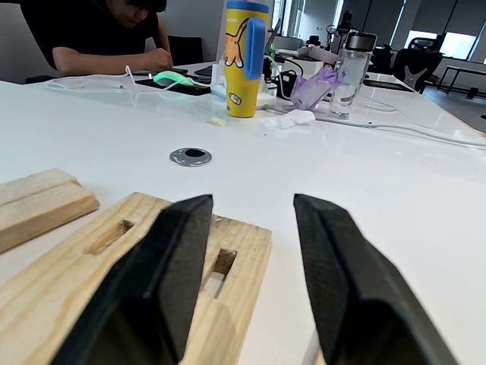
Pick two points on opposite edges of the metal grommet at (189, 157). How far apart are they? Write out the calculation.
Physical size ~ 5.8 cm
Edges: (169, 157), (211, 157)
Size in the image = 211 - 169 = 42 px
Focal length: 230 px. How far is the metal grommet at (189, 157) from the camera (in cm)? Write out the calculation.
Depth = focal length * physical size / size in the image = 230 * 5.8 / 42 = 31.8 cm
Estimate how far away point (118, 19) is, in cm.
83.4
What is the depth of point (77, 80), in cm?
69.7
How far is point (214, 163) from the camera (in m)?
0.327
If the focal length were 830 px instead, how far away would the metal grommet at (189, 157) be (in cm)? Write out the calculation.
Depth = focal length * physical size / size in the image = 830 * 5.8 / 42 = 114.6 cm
